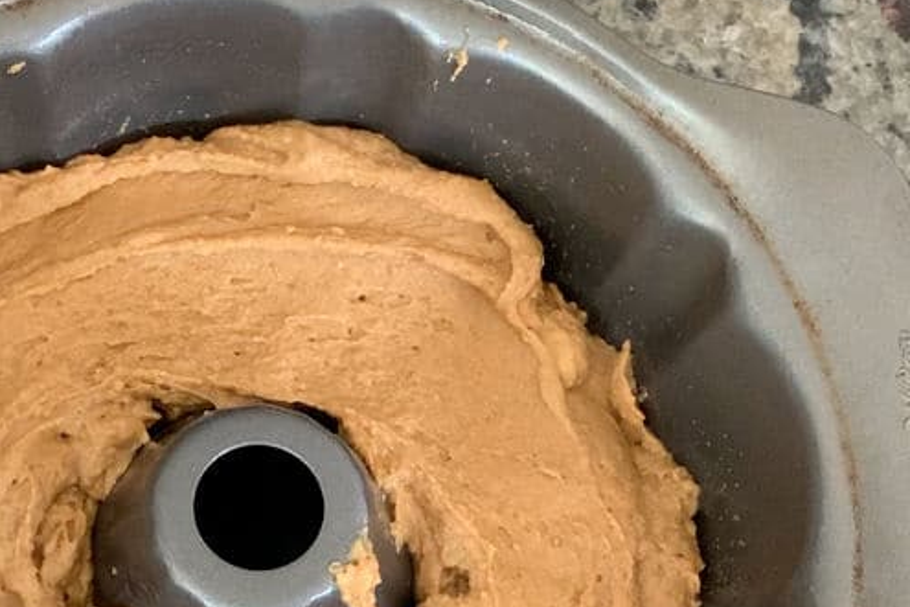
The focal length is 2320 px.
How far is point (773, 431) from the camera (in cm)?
44.2
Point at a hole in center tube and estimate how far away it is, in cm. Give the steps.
Location: (258, 506)
Edges: (193, 501), (324, 512)
Size in pixels = √((324 - 193)² + (512 - 501)²) = 131 px
Physical size ≈ 2.7 cm
Distance = focal length × physical size / size in pixels = 2320 × 2.7 / 131 = 47.8 cm
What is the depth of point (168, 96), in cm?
46.5
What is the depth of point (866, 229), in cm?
43.3
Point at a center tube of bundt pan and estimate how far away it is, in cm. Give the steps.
Location: (254, 547)
Edges: (111, 492), (409, 602)
Size in pixels = √((409 - 111)² + (602 - 492)²) = 318 px
Physical size ≈ 6.2 cm
Distance = focal length × physical size / size in pixels = 2320 × 6.2 / 318 = 45.2 cm
